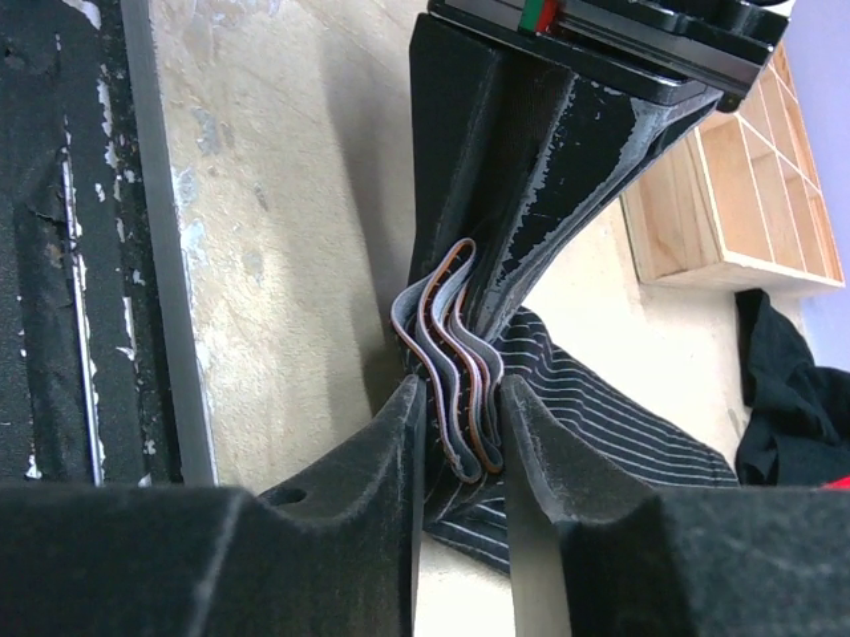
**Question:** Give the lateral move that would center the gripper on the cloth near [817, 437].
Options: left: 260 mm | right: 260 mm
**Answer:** right: 260 mm

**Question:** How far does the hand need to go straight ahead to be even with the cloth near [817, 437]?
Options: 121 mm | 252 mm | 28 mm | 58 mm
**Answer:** 121 mm

